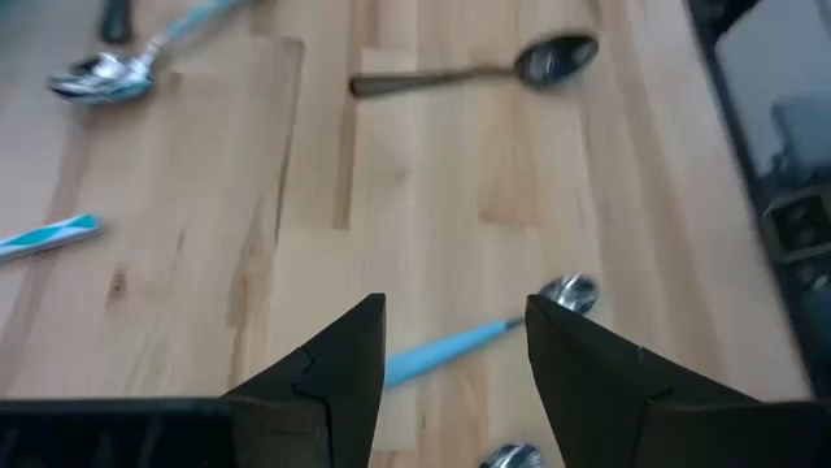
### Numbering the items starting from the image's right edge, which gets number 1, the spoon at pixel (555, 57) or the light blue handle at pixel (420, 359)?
The spoon.

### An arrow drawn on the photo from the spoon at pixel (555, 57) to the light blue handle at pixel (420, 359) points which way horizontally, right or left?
Left.

